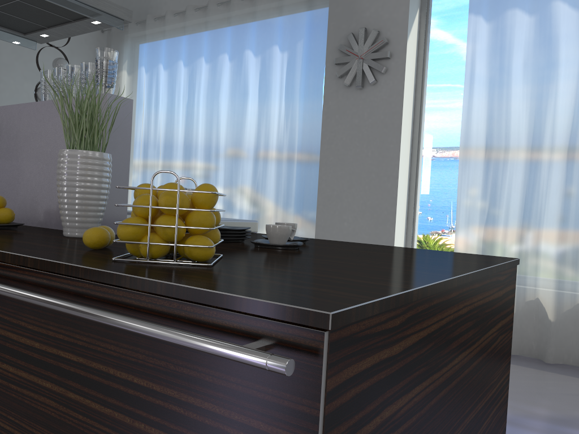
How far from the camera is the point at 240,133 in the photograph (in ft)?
16.7

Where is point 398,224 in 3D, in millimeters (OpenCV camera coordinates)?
(898, 63, 4118)

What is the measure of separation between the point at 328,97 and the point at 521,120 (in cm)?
159

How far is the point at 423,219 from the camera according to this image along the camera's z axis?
4214mm

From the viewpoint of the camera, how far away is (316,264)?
1.09 meters

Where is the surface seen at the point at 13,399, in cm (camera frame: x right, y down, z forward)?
(-53, 35, 96)

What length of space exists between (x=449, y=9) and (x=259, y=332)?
4181 mm

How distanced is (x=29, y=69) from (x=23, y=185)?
4523mm

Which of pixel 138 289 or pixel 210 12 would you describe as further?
pixel 210 12

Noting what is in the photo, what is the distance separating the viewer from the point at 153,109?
5.80 m

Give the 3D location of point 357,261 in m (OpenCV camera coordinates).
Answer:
(0.17, 0.11, 1.22)

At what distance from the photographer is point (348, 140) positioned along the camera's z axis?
4.31 m

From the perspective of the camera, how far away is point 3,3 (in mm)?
2856

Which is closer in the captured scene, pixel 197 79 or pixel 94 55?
pixel 197 79

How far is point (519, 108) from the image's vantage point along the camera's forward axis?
143 inches

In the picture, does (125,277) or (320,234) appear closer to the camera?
(125,277)

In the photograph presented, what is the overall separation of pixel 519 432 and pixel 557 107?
2283 mm

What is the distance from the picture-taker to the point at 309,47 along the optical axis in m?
4.60

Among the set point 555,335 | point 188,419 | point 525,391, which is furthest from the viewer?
point 555,335

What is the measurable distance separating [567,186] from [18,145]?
3.30m

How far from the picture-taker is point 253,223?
223 cm

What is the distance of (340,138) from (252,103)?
3.68ft

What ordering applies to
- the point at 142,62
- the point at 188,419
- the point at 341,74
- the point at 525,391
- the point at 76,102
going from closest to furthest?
the point at 188,419 < the point at 76,102 < the point at 525,391 < the point at 341,74 < the point at 142,62
